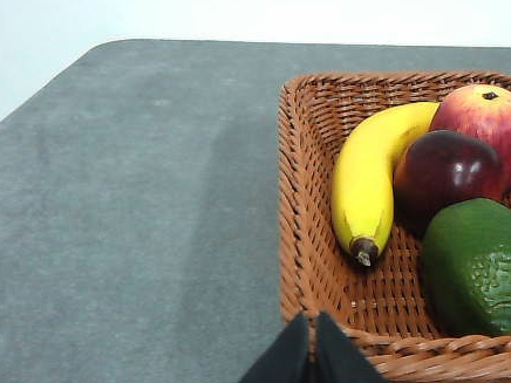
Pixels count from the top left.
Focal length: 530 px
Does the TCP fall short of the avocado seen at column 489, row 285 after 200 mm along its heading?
No
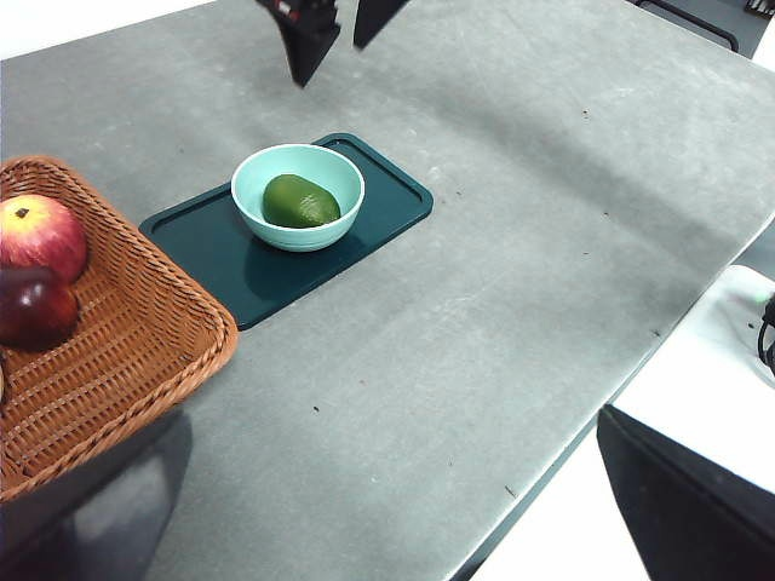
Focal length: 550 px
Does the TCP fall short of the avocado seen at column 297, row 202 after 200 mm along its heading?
Yes
